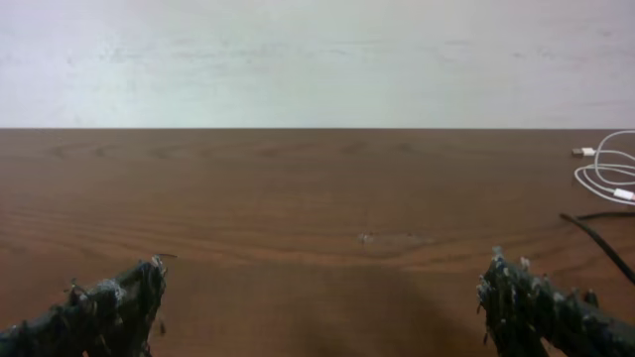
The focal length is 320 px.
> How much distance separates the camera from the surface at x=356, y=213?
15.5 inches
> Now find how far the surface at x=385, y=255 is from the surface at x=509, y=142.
14.2 inches
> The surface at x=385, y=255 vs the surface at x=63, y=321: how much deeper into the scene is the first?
10.4 inches
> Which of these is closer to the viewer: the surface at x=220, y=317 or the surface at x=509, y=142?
The surface at x=220, y=317
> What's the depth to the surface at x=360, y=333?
10.3 inches
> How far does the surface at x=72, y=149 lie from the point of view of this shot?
23.0 inches
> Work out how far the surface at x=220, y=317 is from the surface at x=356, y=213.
7.6 inches
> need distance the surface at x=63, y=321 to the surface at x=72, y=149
25.6 inches
